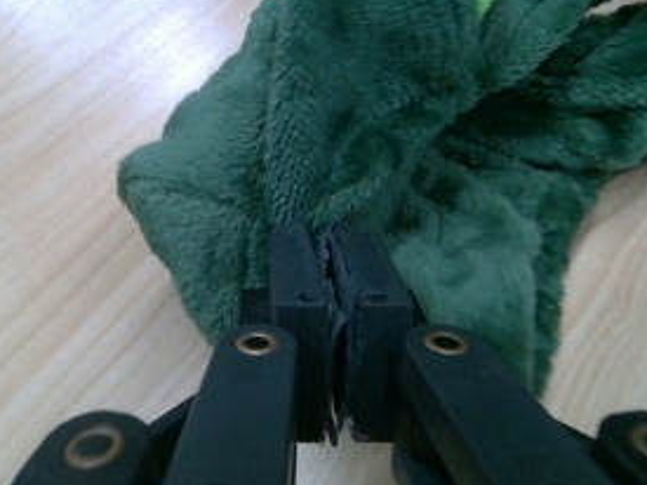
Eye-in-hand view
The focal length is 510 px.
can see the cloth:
yes
